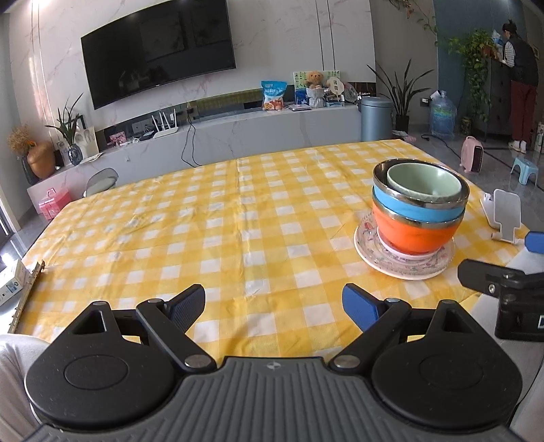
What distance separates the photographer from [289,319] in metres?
0.267

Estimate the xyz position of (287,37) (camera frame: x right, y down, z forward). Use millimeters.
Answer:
(114, -1484, 1575)

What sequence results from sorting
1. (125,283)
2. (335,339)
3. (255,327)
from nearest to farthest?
(335,339), (255,327), (125,283)

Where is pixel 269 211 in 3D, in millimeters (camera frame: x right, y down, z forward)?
(-6, -27, 454)

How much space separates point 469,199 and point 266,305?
1.517 ft

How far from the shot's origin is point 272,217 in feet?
1.438

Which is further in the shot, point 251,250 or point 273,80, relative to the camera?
point 273,80

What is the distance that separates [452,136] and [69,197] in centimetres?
361.3

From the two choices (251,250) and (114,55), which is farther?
(114,55)

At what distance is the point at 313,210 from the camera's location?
0.439 meters

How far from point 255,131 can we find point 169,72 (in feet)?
2.718

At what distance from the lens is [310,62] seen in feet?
5.642

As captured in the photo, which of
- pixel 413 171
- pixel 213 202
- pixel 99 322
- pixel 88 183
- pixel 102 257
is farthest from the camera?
pixel 88 183

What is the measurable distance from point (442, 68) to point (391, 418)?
295.0 cm

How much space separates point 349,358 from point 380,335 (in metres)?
0.018

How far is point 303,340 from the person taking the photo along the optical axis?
24.3cm

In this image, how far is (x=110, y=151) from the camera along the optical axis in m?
1.704

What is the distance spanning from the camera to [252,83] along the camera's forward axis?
1.771 metres

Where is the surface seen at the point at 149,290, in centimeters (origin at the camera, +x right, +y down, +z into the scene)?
(-17.5, 8.9, 32.3)

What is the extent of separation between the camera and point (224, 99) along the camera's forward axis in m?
1.827

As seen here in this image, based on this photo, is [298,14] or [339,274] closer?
[339,274]

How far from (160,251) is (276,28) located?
195.3 cm

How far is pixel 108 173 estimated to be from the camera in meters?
1.329
